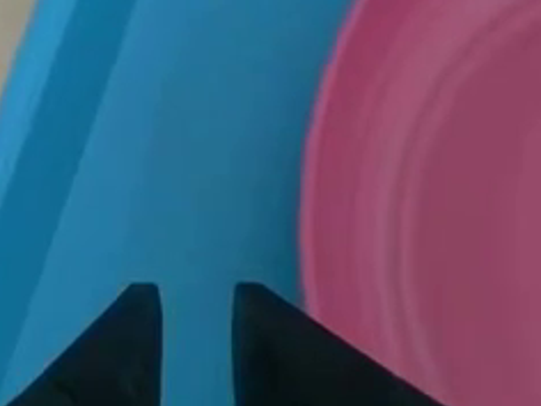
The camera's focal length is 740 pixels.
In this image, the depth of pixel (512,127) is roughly 0.218 meters.
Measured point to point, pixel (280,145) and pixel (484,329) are 0.070 meters apart.
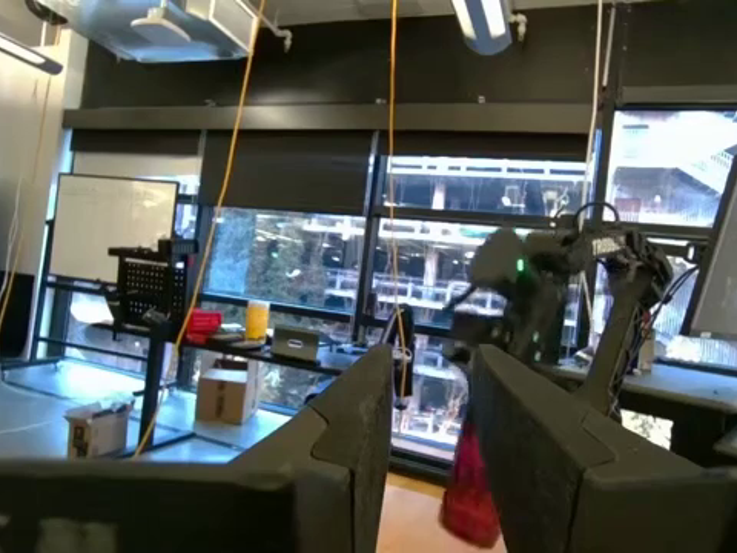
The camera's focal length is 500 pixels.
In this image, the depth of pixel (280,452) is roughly 0.061 meters.
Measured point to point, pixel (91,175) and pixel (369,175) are 2.006 meters apart.
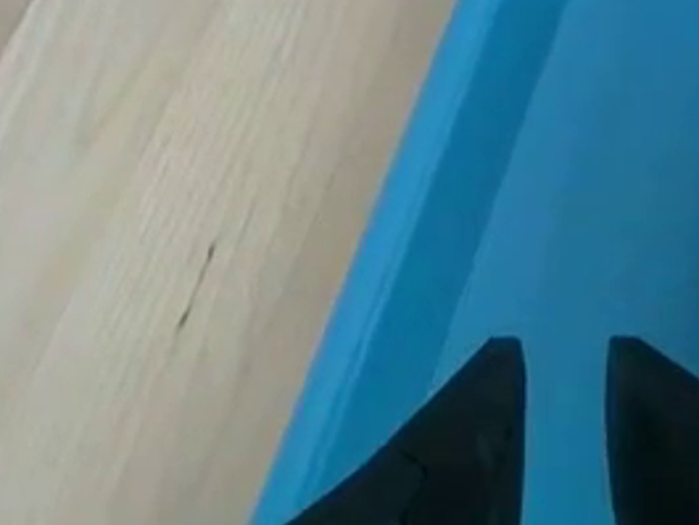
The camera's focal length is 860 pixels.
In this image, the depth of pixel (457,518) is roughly 0.061 meters.
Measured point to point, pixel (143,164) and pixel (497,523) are 0.174 meters apart.
